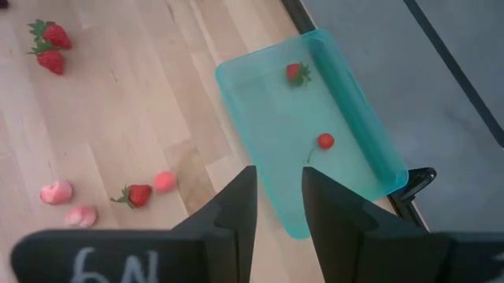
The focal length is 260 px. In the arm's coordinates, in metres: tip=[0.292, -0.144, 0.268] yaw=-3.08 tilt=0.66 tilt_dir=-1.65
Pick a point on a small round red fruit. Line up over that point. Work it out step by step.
Small round red fruit: at (326, 140)
Where the gripper would land: (238, 207)
Gap right in the image ~ 0.134 m
Gap up in the image ~ 0.100 m
Image right, in the arm's axes = (cos(yaw), sin(yaw)) = (cos(-3.08), sin(-3.08)) = (-0.998, -0.062)
Image up, in the arm's axes = (-sin(yaw), cos(yaw)) = (0.062, -0.998)
Move = gap right * image right + gap up * image up = 0.134 * (-0.998, -0.062) + 0.100 * (0.062, -0.998) = (-0.128, -0.108) m
New position = tip + move = (0.292, -0.144) + (-0.128, -0.108) = (0.164, -0.252) m
Length of the move = sqrt((-0.128)**2 + (-0.108)**2) = 0.167 m
Already lined up (within 0.02 m)? 0.167 >= 0.02, so no
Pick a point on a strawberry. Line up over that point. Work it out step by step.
Strawberry: at (137, 192)
Where the gripper would land: (238, 207)
Gap right in the image ~ -0.136 m
Gap up in the image ~ 0.017 m
Image right, in the arm's axes = (cos(yaw), sin(yaw)) = (cos(-3.08), sin(-3.08)) = (-0.998, -0.062)
Image up, in the arm's axes = (-sin(yaw), cos(yaw)) = (0.062, -0.998)
Move = gap right * image right + gap up * image up = -0.136 * (-0.998, -0.062) + 0.017 * (0.062, -0.998) = (0.137, -0.009) m
New position = tip + move = (0.292, -0.144) + (0.137, -0.009) = (0.429, -0.153) m
Length of the move = sqrt(0.137**2 + (-0.009)**2) = 0.137 m
Already lined up (within 0.02 m)? 0.137 >= 0.02, so no
